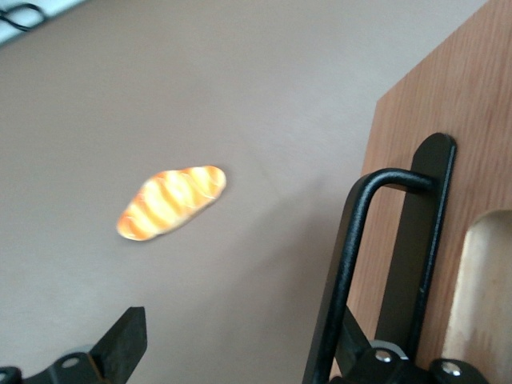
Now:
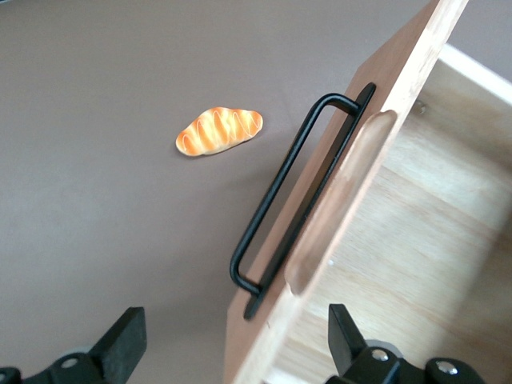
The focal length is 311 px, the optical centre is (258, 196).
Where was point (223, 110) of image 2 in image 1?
[169, 175]
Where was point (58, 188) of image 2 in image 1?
out of view
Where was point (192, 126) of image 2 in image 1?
[134, 204]
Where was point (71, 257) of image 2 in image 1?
out of view
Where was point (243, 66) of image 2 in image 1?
[186, 114]
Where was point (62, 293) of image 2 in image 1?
out of view
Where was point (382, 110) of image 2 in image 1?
moved
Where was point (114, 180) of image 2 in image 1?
[53, 294]
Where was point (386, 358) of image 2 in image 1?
on the gripper
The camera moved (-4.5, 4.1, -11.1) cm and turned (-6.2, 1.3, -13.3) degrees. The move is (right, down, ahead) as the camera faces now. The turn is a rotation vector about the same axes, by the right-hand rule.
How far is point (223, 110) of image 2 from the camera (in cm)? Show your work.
Match in image 1: (169, 175)
Lens distortion: small
With the camera's turn undone = (169, 175) rotated by (6.2, -1.3, 13.3) degrees = (171, 119)
Shift in x = 171 - 223 = -52 px
Pixels from centre = 171 - 258 = -87 px
Depth = (focal length * move right - pixels from centre * move ahead) / shift = (311 * (-4.5) - (-87) * (-11.1)) / (-52) = (-1399.5 - 965.7) / (-52) = -2365.2 / (-52) = 45.5 cm
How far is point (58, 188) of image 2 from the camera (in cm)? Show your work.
Match in image 1: out of view, so can't triangulate
Estimated depth ~ 47.0 cm
